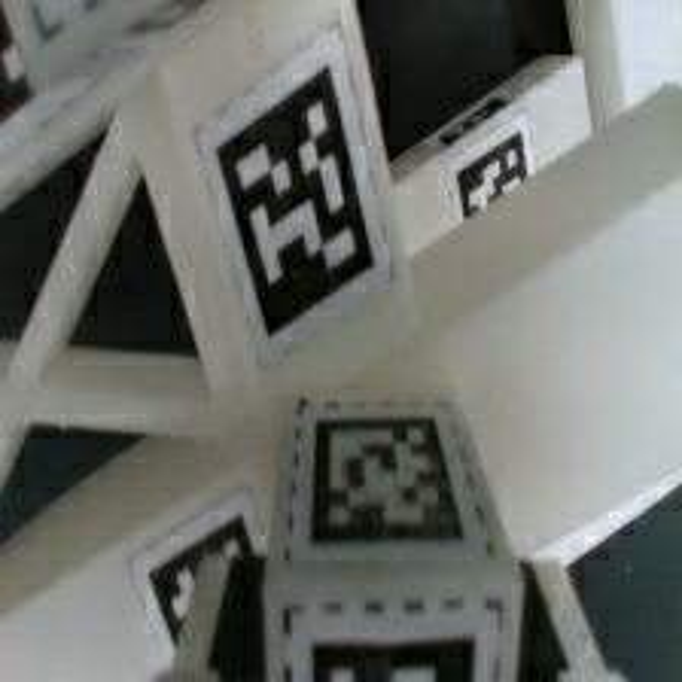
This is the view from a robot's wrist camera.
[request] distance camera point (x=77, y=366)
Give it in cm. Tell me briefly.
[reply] 9.5 centimeters.
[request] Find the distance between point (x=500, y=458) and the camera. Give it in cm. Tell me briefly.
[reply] About 8.9 centimeters from the camera.
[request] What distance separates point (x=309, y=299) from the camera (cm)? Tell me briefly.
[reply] Roughly 8.4 centimeters.
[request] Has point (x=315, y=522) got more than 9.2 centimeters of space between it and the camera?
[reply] no
